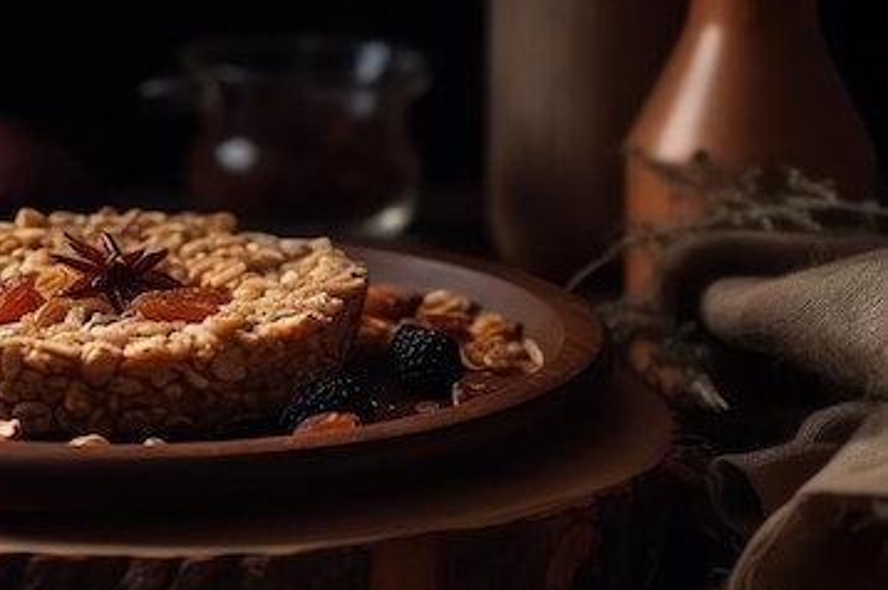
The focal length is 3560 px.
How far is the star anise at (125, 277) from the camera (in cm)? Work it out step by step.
Edge pixels: (56, 254), (178, 289)
Real size ≈ 2.9 cm
Size in pixels = √((178 - 56)² + (289 - 254)²) = 127 px
Depth = focal length × real size / size in pixels = 3560 × 2.9 / 127 = 81.3 cm
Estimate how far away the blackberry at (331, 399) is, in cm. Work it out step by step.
Edge pixels: (280, 417), (371, 405)
Real size ≈ 2.0 cm
Size in pixels = √((371 - 280)² + (417 - 405)²) = 92 px
Depth = focal length × real size / size in pixels = 3560 × 2.0 / 92 = 77.4 cm
